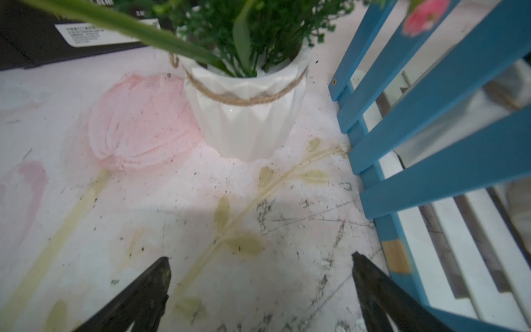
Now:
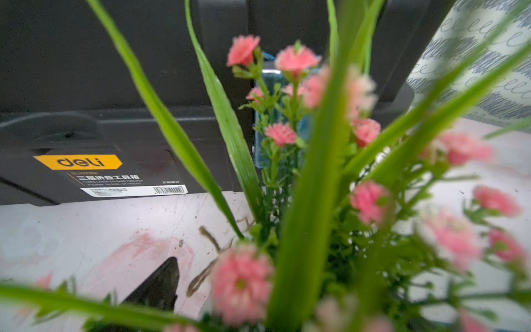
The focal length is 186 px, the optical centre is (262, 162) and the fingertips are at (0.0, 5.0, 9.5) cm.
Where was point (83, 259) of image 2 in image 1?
[82, 98]
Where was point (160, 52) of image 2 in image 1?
out of view
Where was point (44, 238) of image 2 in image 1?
[35, 91]
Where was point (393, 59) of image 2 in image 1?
out of view
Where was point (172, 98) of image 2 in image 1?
out of view
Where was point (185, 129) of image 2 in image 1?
out of view
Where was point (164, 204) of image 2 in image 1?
[143, 54]
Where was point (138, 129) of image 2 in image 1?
out of view
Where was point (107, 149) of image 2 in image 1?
out of view
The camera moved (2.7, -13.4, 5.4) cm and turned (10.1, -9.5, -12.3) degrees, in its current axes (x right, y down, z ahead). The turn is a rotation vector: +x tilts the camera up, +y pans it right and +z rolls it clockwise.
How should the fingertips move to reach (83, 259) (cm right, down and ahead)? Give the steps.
Match in image 1: (82, 98)
Lens distortion: small
Without the rotation = (82, 98) rotated by (-10.1, 9.5, 12.3) degrees = (152, 111)
Parallax in y = 111 - 259 = -148 px
Pixels from centre = 111 - 162 = -51 px
Depth = (focal length × move down - pixels from centre × move ahead) / parallax = (186 × (-13.4) - (-51) × 5.4) / (-148) = (-2492.4 - (-275.4)) / (-148) = -2217 / (-148) = 15.0 cm
Right of the camera ≈ -14.5 cm
Down from the camera ≈ 7.4 cm
Offset = (right, down, depth) - fingertips = (-14.5, 7.4, 15.0) - (0.0, 5.0, 9.5) = (-14.5, 2.4, 5.5) cm
Between the fingers? no
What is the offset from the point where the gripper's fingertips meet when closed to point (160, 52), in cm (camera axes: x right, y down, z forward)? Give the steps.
Match in image 1: out of view, so can't triangulate
Depth by eye ≈ 7.9 cm
Right of the camera ≈ -4.3 cm
Down from the camera ≈ -4.4 cm
Offset = (right, down, depth) - fingertips = (-4.3, -4.4, 7.9) - (0.0, 5.0, 9.5) = (-4.3, -9.4, -1.6) cm
Between the fingers? no
